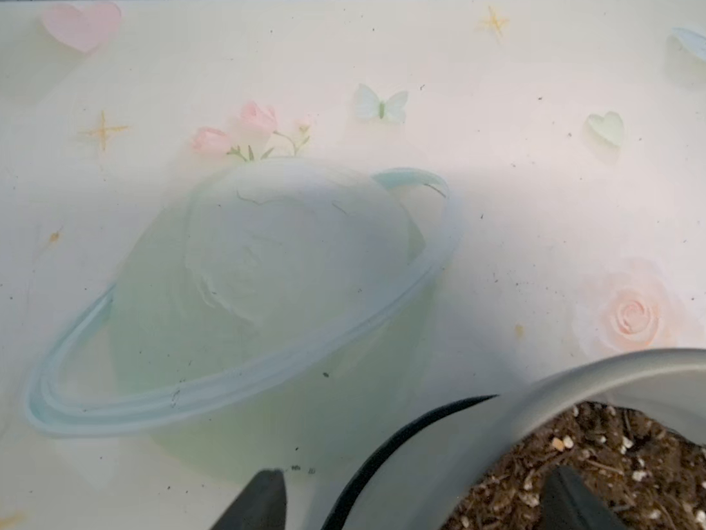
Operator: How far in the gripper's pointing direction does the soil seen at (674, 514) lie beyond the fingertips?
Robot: 6.5 cm
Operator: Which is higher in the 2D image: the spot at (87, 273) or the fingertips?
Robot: The spot at (87, 273)
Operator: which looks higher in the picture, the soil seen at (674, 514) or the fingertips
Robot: The fingertips
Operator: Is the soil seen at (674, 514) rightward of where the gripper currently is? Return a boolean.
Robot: True
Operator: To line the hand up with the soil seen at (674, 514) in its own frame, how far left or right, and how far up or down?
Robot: Right: 12.6 cm; down: 12.0 cm
